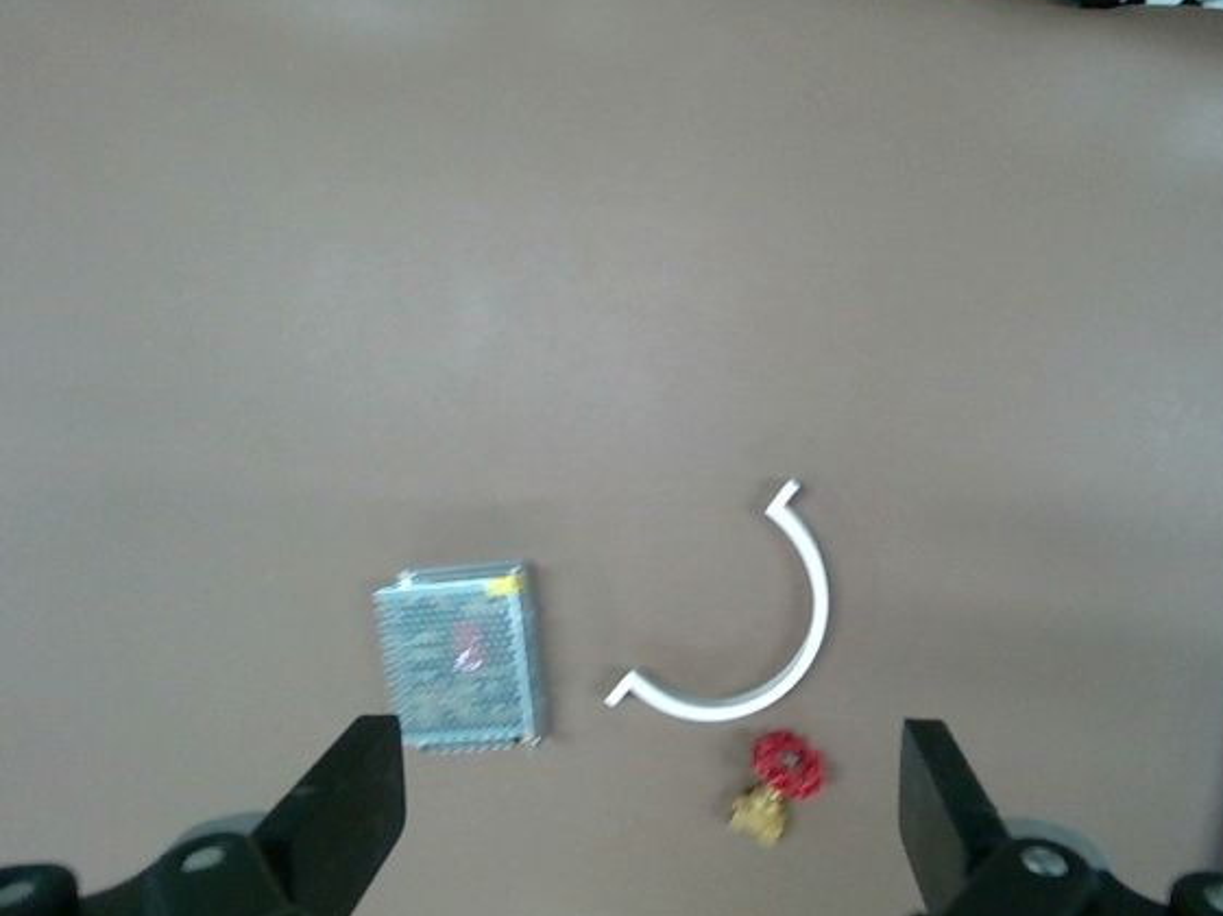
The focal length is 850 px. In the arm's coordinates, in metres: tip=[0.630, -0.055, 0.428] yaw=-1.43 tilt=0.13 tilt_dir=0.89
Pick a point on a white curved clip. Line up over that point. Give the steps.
White curved clip: at (724, 709)
Where the gripper would land: (747, 538)
Gap right in the image ≈ -0.017 m
Gap up in the image ≈ -0.117 m
Image right, in the arm's axes = (cos(yaw), sin(yaw)) = (cos(-1.43), sin(-1.43)) = (0.140, -0.990)
Image up, in the arm's axes = (-sin(yaw), cos(yaw)) = (0.990, 0.140)
Move = gap right · image right + gap up · image up = -0.017 · (0.140, -0.990) + (-0.117) · (0.990, 0.140) = (-0.118, 0.000) m
New position = tip + move = (0.630, -0.055) + (-0.118, 0.000) = (0.512, -0.055) m
Length of the move = √((-0.118)² + 0.000²) = 0.118 m
Lined up before the move (within 0.02 m)? 0.118 ≥ 0.02, so no
